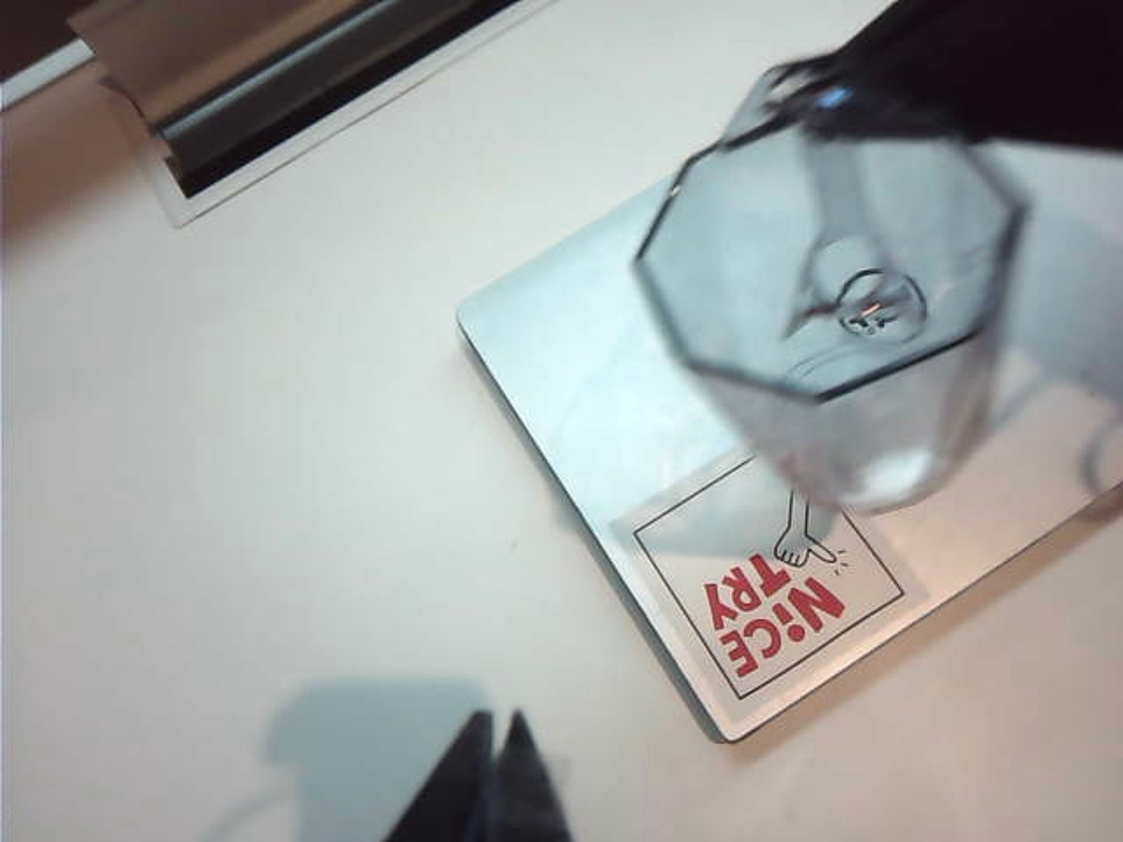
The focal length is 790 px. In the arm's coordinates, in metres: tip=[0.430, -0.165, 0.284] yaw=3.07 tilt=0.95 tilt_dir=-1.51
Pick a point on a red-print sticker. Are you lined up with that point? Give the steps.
Red-print sticker: at (774, 574)
Spot straight below the gripper: (658, 779)
Gap right in the image ≈ 0.050 m
Gap up in the image ≈ 0.076 m
Image right, in the arm's axes = (cos(yaw), sin(yaw)) = (cos(3.07), sin(3.07)) = (-0.997, 0.072)
Image up, in the arm's axes = (-sin(yaw), cos(yaw)) = (-0.072, -0.997)
Move = gap right × image right + gap up × image up = 0.050 × (-0.997, 0.072) + 0.076 × (-0.072, -0.997) = (-0.055, -0.072) m
Target = tip + move = (0.430, -0.165) + (-0.055, -0.072) = (0.375, -0.237) m
Length of the move = √((-0.055)² + (-0.072)²) = 0.091 m
Lined up (within 0.02 m)? 0.091 ≥ 0.02, so no
